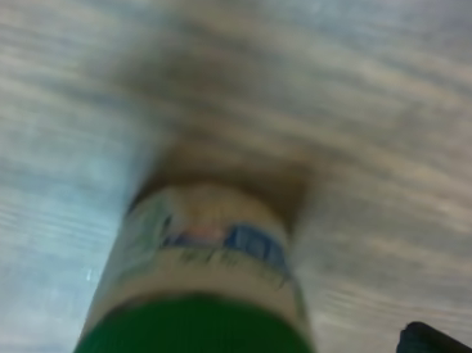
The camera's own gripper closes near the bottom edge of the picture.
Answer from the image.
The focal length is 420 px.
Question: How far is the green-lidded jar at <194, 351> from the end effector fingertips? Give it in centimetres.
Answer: The gap is 1.0 cm.

